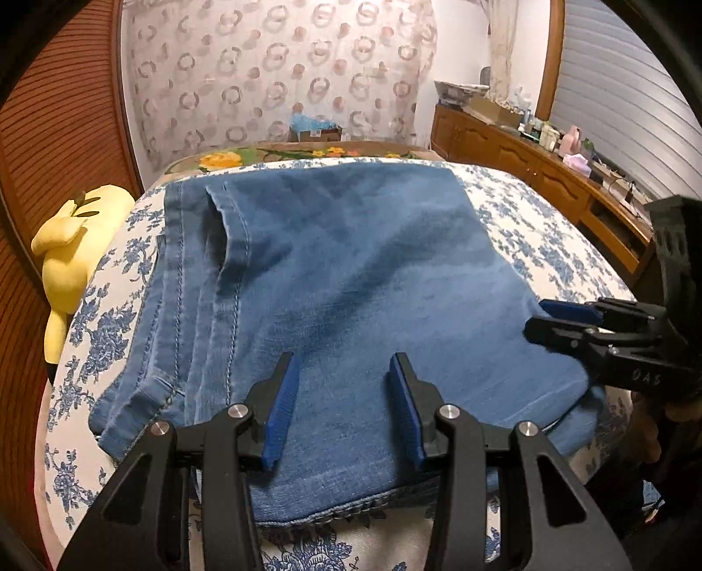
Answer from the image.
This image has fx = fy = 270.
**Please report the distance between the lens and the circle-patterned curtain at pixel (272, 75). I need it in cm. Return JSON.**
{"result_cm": 136.4}

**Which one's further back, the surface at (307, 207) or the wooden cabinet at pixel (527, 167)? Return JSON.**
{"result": "wooden cabinet at pixel (527, 167)"}

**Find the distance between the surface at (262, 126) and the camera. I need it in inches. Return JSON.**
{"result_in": 64.4}

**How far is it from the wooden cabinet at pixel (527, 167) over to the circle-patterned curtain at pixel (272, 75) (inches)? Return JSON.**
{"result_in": 67.8}

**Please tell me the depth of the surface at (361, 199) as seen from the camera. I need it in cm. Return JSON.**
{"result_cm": 19.0}

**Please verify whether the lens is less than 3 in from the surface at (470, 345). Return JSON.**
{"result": false}

